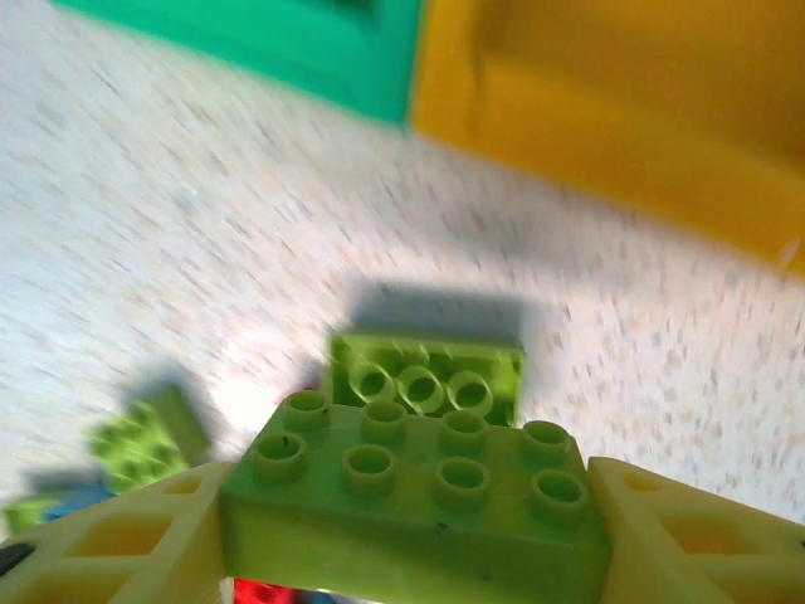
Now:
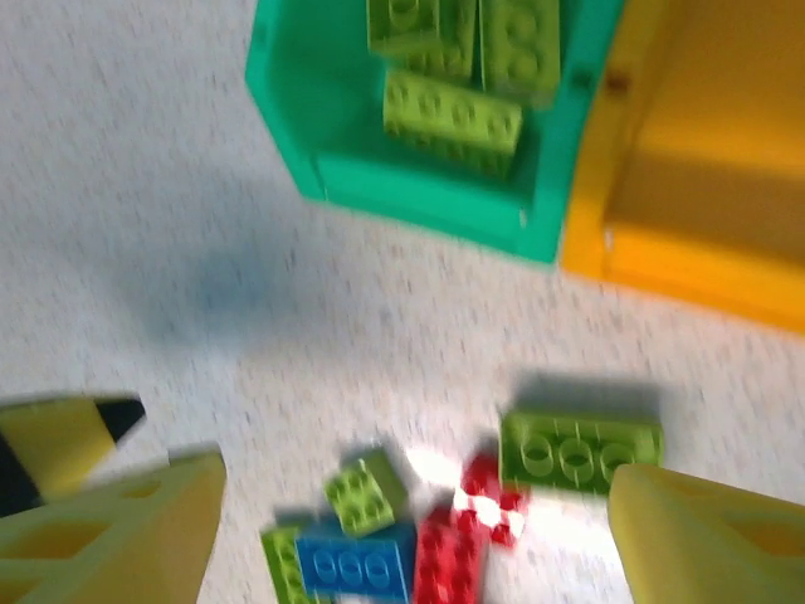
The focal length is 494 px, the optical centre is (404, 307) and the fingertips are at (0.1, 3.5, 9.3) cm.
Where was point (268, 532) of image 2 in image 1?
[11, 507]
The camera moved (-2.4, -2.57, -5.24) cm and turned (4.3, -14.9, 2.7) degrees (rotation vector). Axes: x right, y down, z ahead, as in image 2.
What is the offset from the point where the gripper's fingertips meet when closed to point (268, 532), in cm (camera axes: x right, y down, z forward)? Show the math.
In image 1: (11, 507)
Lens distortion: small
With the camera's turn undone = (11, 507) rotated by (-4.3, 14.9, -2.7) degrees = (189, 532)
Shift in x = 189 - 268 = -79 px
Pixels from centre = 189 - 404 = -215 px
Depth = (focal length × move right - pixels from centre × move ahead) / shift = (494 × (-2.4) - (-215) × (-5.24)) / (-79) = (-1185.6 - 1126.6) / (-79) = -2312.2 / (-79) = 29.3 cm
Right of the camera ≈ -8.2 cm
Down from the camera ≈ 13.6 cm
From the fingertips = (right, down, depth) - fingertips = (-8.2, 13.6, 29.3) - (0.1, 3.5, 9.3) = (-8.3, 10.1, 20.0) cm
Would closing now pinch that exact spot? no
